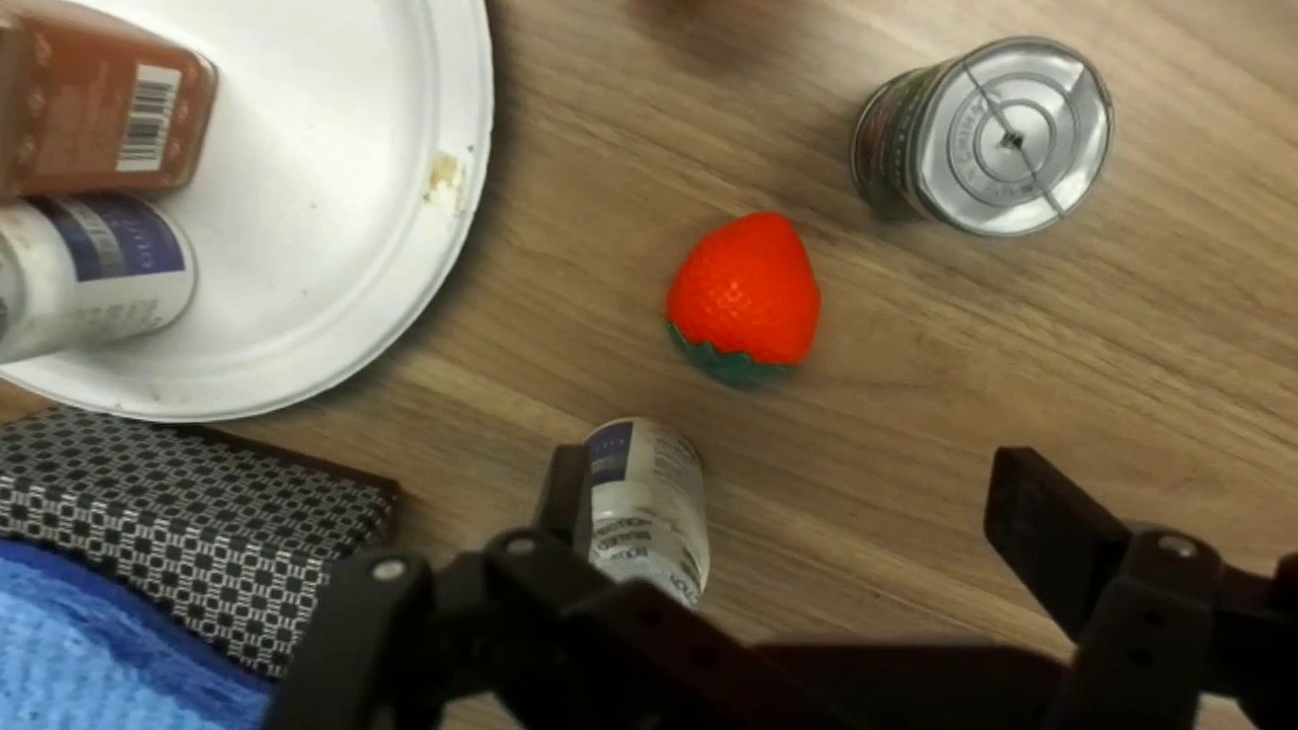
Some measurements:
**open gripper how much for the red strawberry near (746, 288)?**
Roughly 4.5cm.

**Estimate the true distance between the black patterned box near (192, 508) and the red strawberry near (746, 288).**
Close to 17.1cm.

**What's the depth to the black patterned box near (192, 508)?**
Approximately 21.5cm.

